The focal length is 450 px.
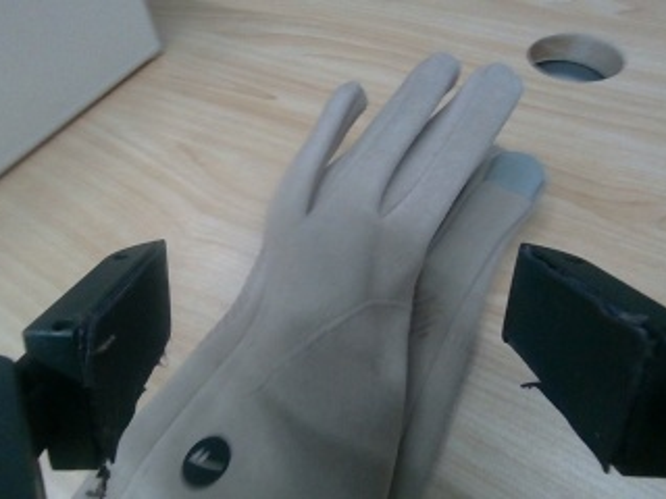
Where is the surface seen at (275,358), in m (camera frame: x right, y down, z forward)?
(-0.017, 0.033, 0.135)

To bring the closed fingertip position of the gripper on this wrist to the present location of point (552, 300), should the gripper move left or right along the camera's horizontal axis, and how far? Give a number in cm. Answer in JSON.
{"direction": "right", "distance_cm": 4.1}

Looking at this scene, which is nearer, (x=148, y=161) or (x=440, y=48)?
(x=148, y=161)

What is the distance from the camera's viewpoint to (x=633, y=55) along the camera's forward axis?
10.68 inches

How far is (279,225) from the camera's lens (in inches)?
6.20

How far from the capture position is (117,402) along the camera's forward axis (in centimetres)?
7.1

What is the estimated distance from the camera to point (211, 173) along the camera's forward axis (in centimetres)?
23.0

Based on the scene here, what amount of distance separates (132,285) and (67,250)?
15.5 centimetres

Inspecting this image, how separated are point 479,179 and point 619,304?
121 mm

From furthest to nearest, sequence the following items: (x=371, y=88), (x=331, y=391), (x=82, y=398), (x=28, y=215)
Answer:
(x=371, y=88), (x=28, y=215), (x=331, y=391), (x=82, y=398)

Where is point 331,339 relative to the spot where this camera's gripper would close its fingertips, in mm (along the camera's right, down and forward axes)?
(1, 21, 25)

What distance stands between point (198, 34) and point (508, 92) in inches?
9.40

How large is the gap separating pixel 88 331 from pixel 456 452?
125 mm

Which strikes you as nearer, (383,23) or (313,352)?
(313,352)

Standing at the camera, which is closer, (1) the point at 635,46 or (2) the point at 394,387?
(2) the point at 394,387

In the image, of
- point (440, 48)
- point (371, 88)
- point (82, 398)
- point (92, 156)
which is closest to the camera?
point (82, 398)

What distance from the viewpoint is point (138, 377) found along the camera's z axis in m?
0.080

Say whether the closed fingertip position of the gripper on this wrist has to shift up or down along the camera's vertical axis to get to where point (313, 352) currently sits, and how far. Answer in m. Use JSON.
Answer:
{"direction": "down", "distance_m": 0.024}

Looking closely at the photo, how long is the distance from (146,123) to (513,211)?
0.203 m

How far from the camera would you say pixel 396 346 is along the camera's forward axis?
146 millimetres

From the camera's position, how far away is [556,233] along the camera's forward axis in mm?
199

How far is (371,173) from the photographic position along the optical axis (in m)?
0.154

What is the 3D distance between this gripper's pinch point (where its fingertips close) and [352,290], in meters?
0.031

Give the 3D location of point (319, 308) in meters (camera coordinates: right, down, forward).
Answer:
(-0.004, 0.018, 0.140)

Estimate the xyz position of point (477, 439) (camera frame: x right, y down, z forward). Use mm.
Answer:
(46, 62, 150)

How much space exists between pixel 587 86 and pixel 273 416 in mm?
243

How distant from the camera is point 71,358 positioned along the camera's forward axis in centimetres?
6.2
